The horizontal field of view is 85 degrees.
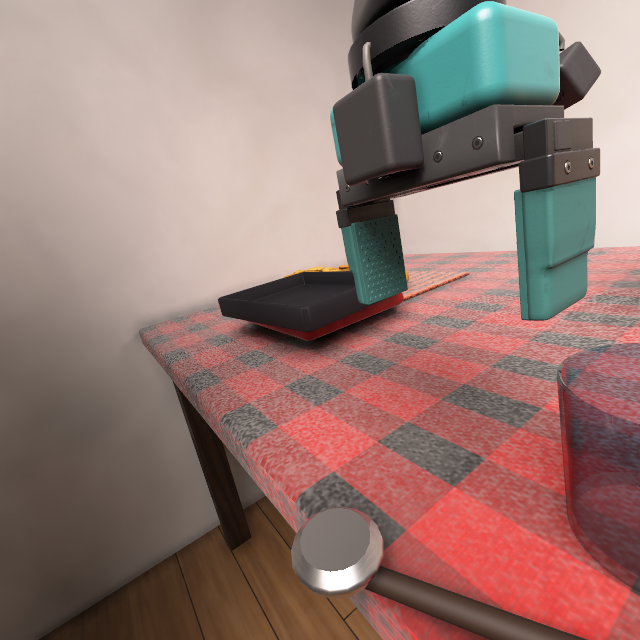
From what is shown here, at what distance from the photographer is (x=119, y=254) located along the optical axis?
35.81 inches

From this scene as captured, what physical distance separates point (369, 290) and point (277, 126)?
1081mm

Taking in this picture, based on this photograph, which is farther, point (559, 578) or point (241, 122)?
point (241, 122)

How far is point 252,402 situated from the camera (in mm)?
407

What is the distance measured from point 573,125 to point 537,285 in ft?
0.193

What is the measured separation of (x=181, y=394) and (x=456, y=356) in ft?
2.436

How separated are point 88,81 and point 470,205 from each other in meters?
1.117

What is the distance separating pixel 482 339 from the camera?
1.495 ft

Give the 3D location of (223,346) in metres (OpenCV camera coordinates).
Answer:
(-0.177, 0.049, 0.638)

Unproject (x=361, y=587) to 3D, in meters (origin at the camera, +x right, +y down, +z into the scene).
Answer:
(0.020, 0.128, 0.167)

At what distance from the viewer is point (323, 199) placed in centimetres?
123.9

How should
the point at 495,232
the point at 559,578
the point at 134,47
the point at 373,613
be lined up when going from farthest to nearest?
the point at 495,232
the point at 134,47
the point at 373,613
the point at 559,578

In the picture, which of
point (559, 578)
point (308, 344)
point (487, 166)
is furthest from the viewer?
point (308, 344)

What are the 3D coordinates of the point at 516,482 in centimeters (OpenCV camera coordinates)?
(13.0, 10.7, 23.0)

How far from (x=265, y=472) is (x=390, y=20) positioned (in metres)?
0.303

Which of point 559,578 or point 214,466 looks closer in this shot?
point 559,578

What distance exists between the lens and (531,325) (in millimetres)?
469

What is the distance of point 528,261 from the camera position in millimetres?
135

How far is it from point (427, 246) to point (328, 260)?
1.298 feet

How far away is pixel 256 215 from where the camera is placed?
1107mm

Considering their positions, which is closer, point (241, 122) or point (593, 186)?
point (593, 186)

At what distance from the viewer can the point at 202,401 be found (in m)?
0.448

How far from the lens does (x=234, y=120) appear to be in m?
1.031
